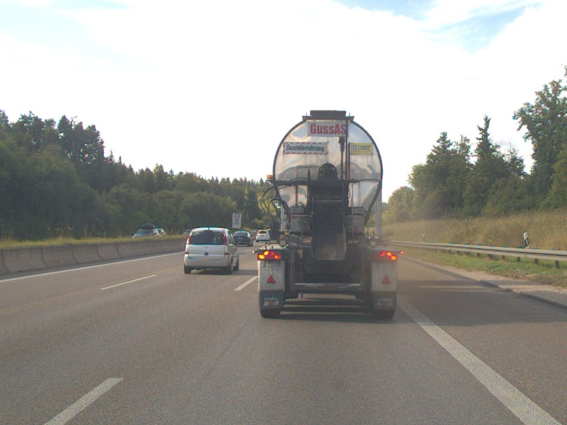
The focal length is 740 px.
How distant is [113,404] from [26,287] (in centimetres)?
1442

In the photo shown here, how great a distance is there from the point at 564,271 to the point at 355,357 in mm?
15141

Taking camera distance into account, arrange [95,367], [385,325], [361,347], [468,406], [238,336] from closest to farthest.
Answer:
[468,406], [95,367], [361,347], [238,336], [385,325]

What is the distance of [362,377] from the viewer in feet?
25.2

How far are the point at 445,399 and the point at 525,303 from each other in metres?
9.93

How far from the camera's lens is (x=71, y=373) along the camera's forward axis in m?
7.96

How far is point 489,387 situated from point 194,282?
1580 cm

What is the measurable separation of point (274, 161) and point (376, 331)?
140 inches

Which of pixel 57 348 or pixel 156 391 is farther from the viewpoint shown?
pixel 57 348

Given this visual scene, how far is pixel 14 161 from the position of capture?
255 feet

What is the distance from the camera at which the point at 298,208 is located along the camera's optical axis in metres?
13.1

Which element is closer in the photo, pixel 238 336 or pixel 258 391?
pixel 258 391

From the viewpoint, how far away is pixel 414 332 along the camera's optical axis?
11119 millimetres

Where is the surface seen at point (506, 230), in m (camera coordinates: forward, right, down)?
(41.26, 12.57, 0.97)

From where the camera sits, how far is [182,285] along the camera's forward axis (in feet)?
69.0

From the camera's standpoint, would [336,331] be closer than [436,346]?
No

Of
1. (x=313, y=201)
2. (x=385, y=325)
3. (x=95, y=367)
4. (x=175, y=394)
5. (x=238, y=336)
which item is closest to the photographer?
(x=175, y=394)

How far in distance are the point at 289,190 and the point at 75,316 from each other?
14.2 feet

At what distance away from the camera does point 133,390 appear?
709 cm

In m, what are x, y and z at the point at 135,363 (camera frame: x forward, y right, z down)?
(8.58, -1.69, 1.65)

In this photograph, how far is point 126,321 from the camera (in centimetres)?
1254

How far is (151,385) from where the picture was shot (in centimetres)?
739

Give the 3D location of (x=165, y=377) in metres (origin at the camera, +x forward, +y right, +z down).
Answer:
(7.73, -1.22, 1.63)
